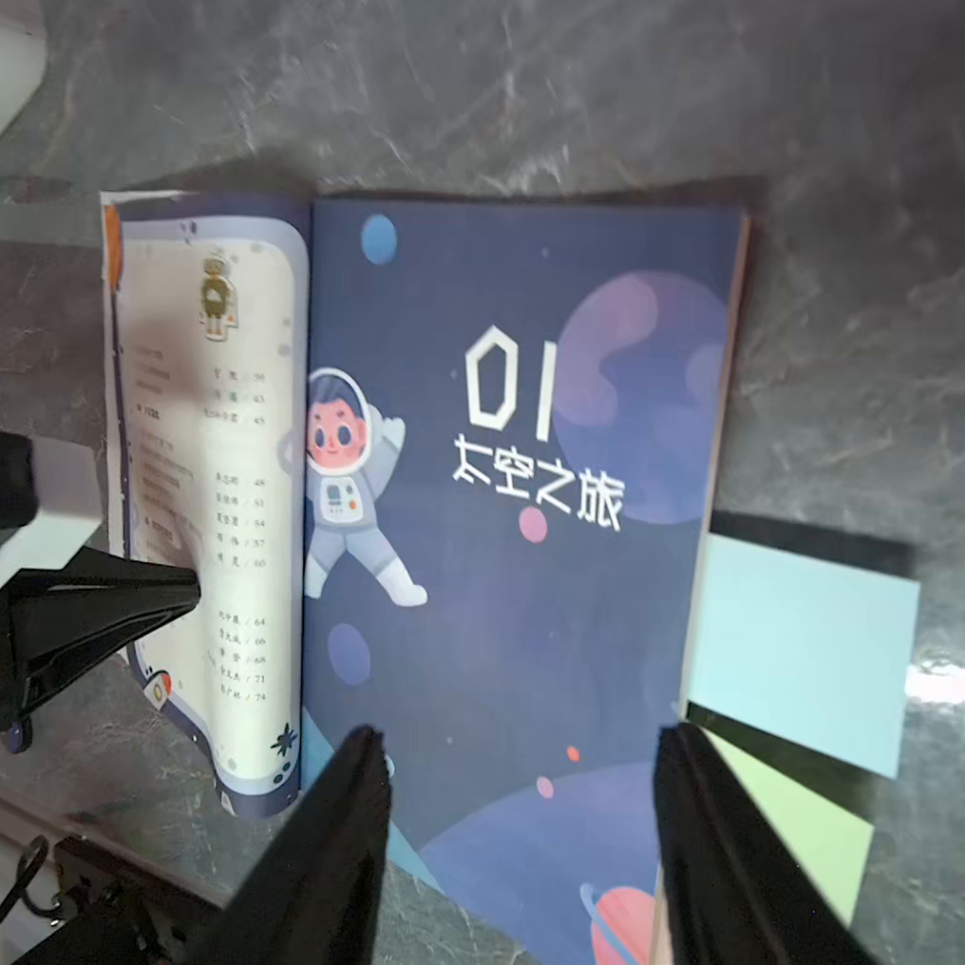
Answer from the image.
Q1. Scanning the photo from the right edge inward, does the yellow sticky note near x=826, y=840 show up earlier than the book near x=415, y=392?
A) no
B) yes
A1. B

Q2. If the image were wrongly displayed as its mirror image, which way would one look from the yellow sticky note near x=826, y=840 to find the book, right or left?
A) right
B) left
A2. A

